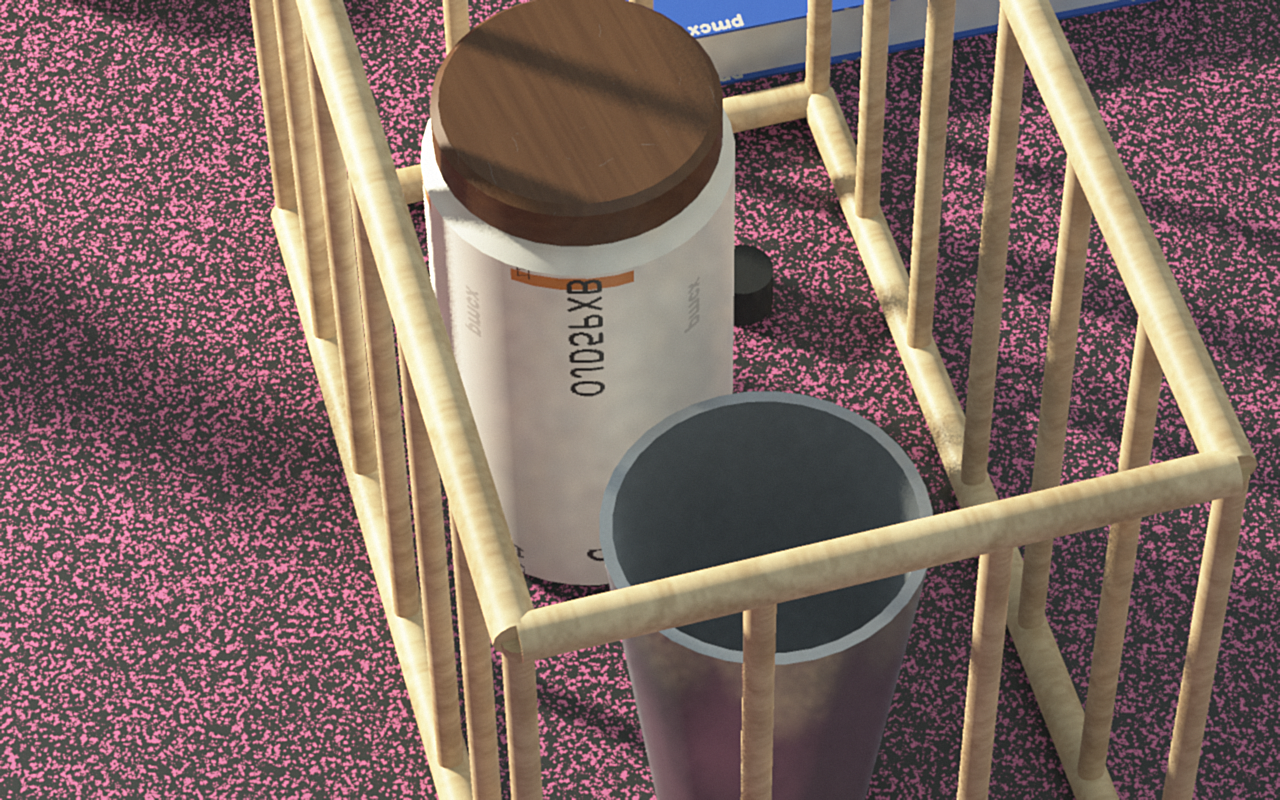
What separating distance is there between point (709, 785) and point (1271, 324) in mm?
232

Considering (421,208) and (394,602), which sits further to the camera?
(421,208)

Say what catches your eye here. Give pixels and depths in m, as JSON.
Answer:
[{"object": "jar", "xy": [579, 251], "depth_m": 0.971}]

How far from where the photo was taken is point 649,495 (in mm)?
984

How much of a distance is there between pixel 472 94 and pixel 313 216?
10.8cm

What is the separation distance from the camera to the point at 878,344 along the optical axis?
3.697 feet

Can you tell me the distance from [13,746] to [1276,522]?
330 millimetres

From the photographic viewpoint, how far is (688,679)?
0.953 meters

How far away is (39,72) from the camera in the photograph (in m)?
1.189

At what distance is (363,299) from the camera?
0.959 metres

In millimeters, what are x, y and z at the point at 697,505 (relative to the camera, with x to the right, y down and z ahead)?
(14, 25, 1001)

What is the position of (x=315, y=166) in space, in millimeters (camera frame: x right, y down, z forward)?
(-82, -59, 1060)

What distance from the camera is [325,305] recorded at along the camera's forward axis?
1104 millimetres

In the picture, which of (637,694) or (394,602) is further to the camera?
(394,602)

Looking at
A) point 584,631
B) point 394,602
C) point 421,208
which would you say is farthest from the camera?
point 421,208

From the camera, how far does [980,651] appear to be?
34.64 inches

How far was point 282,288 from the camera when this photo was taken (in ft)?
3.743

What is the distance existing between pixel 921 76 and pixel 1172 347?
326 millimetres
